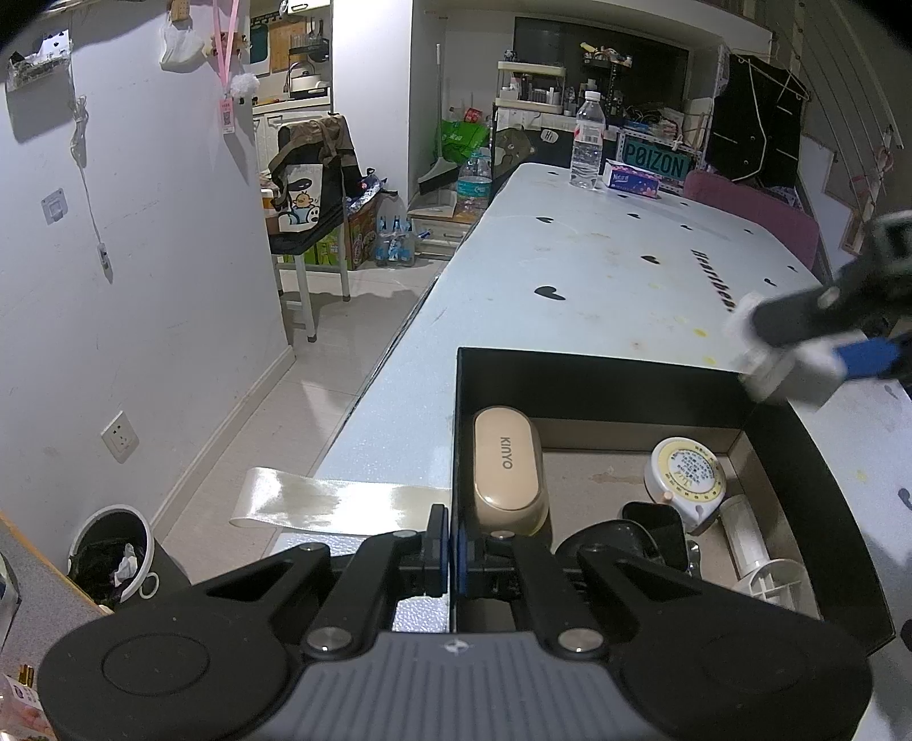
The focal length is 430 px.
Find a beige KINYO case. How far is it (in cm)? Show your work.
Location: (506, 471)
Endpoints: (473, 473), (544, 470)
Size in the image = sqrt((544 - 473)**2 + (473 - 470)**2) = 71 px
Actual size ~ 3.3 cm
Distance = focal length * actual size / size in the image = 430 * 3.3 / 71 = 20.0 cm
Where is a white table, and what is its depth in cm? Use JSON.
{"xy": [616, 268], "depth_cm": 46.7}
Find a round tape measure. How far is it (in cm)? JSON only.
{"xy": [684, 476], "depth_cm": 21.4}
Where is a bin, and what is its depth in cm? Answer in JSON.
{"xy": [114, 559], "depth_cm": 66.4}
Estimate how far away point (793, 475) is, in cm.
18.2
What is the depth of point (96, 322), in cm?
62.6
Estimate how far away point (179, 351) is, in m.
0.90
